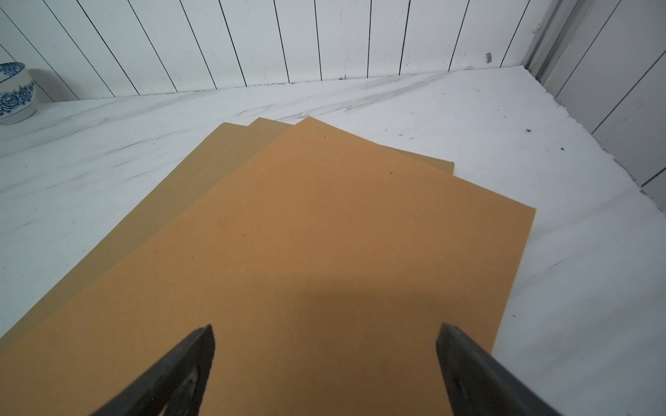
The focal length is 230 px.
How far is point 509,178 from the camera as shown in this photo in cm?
22.3

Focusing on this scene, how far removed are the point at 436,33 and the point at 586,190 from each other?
0.246 meters

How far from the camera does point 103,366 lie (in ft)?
0.505

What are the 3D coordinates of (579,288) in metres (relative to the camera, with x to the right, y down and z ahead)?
(0.175, 0.051, 0.159)

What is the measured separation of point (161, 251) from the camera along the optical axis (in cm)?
20.2

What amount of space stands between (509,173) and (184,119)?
41.2cm

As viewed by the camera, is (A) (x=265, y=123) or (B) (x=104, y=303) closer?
(B) (x=104, y=303)

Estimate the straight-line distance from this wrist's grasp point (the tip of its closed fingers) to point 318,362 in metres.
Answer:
0.065

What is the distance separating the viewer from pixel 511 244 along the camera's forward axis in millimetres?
179

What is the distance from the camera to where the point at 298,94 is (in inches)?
14.19

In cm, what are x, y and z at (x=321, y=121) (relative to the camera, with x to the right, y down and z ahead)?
(-0.3, -10.5, 30.4)

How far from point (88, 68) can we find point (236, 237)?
17.76 inches

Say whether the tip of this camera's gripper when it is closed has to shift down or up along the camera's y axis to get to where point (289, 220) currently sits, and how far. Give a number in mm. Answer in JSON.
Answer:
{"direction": "up", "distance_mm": 40}

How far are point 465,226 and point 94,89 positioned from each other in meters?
0.624

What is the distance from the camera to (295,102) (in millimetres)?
348

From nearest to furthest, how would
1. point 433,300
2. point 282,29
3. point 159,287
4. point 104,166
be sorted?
1. point 433,300
2. point 159,287
3. point 104,166
4. point 282,29

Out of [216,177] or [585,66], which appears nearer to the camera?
[216,177]

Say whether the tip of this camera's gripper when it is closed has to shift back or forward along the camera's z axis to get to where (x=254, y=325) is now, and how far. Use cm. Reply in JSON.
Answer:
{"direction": "forward", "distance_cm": 6.7}

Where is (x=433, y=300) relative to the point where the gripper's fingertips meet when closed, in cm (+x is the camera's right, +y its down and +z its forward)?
(7.6, 0.9, 6.7)

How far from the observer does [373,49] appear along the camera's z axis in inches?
13.18

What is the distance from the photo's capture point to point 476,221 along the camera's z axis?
0.193 meters

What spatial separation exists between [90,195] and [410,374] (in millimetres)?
349

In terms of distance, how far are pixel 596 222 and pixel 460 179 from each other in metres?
0.102

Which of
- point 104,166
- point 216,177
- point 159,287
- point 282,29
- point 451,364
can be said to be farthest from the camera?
point 282,29

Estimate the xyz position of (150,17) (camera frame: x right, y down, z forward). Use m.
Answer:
(-0.249, -0.256, 0.334)

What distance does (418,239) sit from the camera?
189 mm

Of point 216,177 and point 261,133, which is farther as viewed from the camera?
point 261,133
